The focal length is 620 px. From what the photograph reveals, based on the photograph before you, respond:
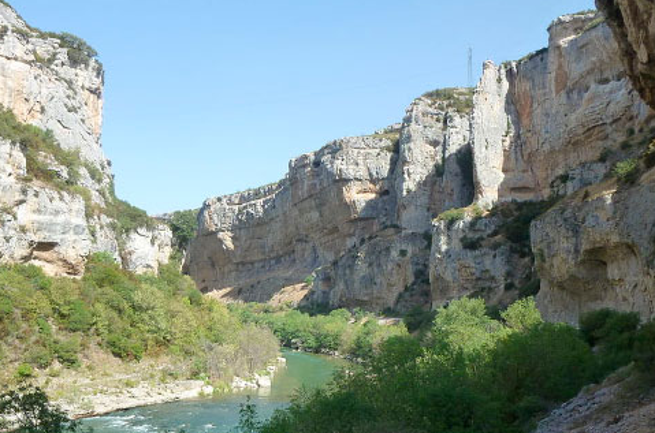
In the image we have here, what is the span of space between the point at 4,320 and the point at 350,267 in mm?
50501

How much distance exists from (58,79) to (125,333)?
93.3ft

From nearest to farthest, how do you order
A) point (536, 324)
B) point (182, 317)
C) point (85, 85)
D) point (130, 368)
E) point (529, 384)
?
point (529, 384) < point (536, 324) < point (130, 368) < point (182, 317) < point (85, 85)

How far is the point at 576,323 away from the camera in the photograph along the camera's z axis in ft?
113

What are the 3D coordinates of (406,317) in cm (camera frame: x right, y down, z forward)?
(733, 943, 5846)

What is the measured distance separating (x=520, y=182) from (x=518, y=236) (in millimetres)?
8231

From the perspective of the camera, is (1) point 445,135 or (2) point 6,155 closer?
(2) point 6,155

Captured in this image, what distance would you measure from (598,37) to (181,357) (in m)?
37.7

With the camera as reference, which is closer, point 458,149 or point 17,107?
point 17,107

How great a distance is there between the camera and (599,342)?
24.8m

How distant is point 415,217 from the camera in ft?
239

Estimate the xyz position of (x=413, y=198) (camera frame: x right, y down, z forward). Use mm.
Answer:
(9919, -2045, 73073)

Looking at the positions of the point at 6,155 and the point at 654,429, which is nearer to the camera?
the point at 654,429

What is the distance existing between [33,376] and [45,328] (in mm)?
4897

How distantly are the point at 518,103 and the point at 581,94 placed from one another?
10.6m

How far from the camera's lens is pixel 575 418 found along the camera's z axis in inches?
618

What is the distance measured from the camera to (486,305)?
49.4m

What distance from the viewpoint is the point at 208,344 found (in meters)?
41.5

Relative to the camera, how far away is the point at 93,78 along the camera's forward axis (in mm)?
62217

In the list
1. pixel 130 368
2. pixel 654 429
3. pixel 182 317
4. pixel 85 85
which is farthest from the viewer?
pixel 85 85

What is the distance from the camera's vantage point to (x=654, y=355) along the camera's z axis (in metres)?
15.9

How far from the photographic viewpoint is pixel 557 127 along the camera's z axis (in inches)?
2035

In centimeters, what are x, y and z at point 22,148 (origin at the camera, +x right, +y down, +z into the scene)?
(-2093, -470, 4163)
